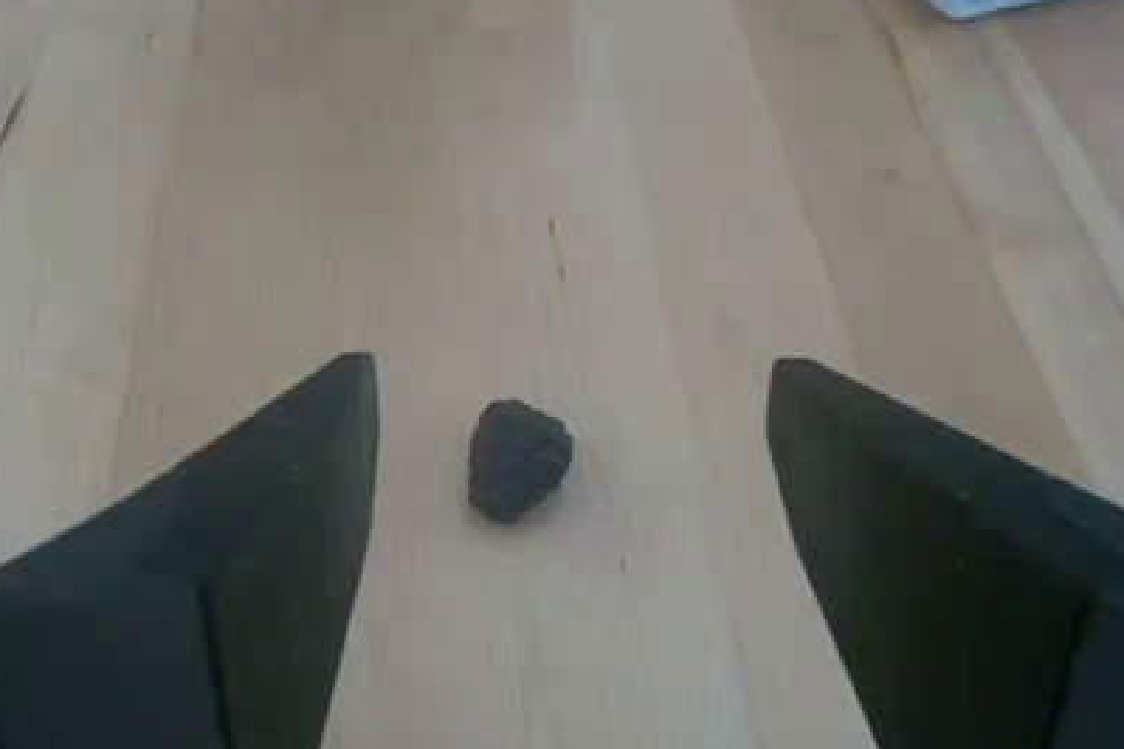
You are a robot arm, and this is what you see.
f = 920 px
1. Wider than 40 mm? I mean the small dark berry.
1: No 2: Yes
1
